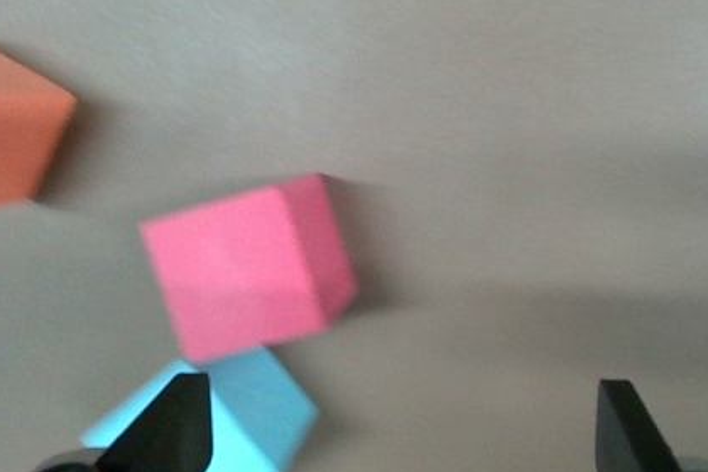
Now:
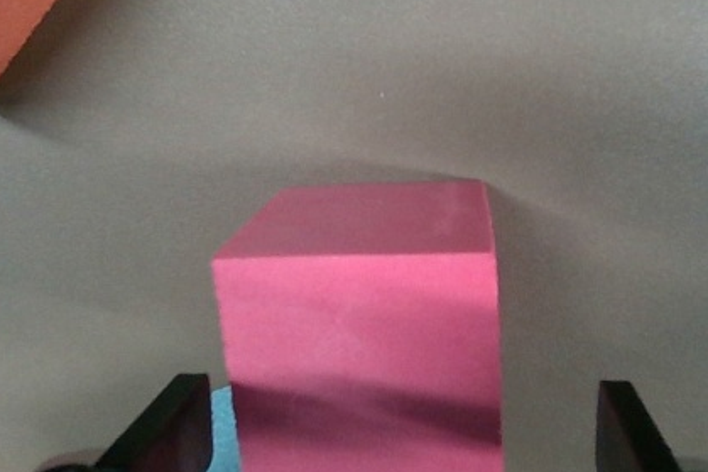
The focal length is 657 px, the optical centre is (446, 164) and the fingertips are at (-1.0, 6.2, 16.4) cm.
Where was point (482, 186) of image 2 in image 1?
[314, 172]
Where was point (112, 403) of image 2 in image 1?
[124, 368]
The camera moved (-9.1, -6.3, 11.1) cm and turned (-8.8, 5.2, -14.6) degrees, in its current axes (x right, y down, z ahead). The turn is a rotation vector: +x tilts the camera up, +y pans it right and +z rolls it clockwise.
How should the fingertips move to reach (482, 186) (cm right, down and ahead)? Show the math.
In image 1: (314, 172)
Lens distortion: small
Corrected for the turn = (314, 172) rotated by (8.8, -5.2, 14.6) degrees = (264, 28)
Shift in x = 264 - 482 = -218 px
Pixels from centre = 264 - 446 = -182 px
Depth = (focal length * move right - pixels from centre * move ahead) / shift = (657 * (-9.1) - (-182) * 11.1) / (-218) = (-5978.7 - (-2020.2)) / (-218) = -3958.5 / (-218) = 18.2 cm
Right of the camera = (x - centre x) * depth / focal length = (482 - 446) * 18.2 / 657 = 1.0 cm
Down from the camera = (y - centre y) * depth / focal length = (186 - 164) * 18.2 / 657 = 0.6 cm
From the fingertips = (right, down, depth) - fingertips = (1.0, 0.6, 18.2) - (-1.0, 6.2, 16.4) = (2.0, -5.6, 1.8) cm
Between the fingers? no
